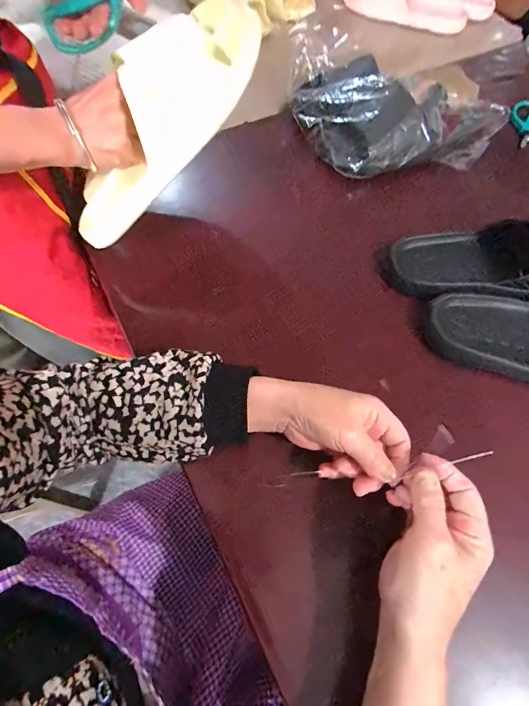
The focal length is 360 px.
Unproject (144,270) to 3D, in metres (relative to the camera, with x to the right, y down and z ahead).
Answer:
(-0.169, -0.117, 0.512)

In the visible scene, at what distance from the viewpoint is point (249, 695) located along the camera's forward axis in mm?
466

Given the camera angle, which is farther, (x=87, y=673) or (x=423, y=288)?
(x=423, y=288)

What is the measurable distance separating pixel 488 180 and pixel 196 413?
58.7 cm

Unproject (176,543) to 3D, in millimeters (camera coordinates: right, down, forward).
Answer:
(-131, 283, 536)

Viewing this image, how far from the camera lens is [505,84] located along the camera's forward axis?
2.381 ft

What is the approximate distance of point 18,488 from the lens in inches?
10.54

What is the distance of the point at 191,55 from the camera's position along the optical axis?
1.070 feet

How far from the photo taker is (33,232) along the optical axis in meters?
0.428

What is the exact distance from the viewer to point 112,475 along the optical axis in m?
1.056

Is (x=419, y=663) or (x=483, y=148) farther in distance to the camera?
(x=483, y=148)

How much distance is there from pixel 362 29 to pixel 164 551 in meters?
1.038

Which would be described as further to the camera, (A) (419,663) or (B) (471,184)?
(B) (471,184)

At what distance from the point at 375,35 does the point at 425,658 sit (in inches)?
39.89

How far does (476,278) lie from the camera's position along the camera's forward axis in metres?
0.440

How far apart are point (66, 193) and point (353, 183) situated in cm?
39.2

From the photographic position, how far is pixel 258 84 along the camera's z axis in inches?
27.34

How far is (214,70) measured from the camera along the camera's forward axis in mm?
319

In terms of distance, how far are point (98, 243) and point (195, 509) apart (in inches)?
16.08

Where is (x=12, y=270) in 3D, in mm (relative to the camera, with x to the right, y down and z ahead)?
(-312, -102, 447)

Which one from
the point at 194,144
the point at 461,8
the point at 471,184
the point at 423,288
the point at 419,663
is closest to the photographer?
the point at 419,663

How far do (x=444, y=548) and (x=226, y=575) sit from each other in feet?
1.296

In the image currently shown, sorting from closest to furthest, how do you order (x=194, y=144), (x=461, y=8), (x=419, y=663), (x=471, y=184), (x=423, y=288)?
(x=419, y=663)
(x=194, y=144)
(x=423, y=288)
(x=471, y=184)
(x=461, y=8)
